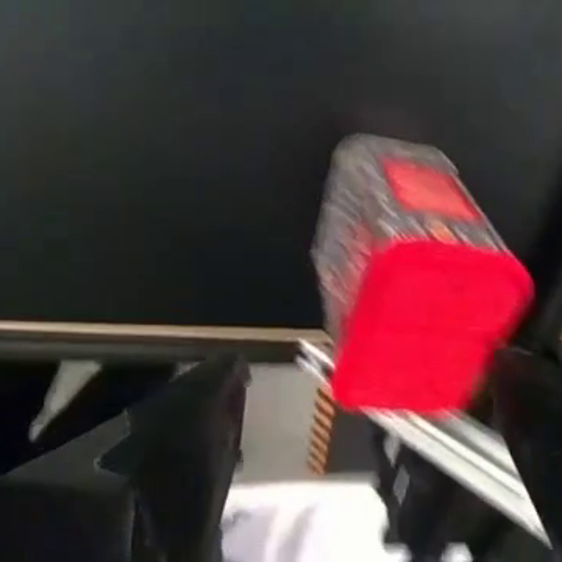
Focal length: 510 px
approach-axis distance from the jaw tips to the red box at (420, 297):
31 millimetres
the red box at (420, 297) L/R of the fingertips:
right
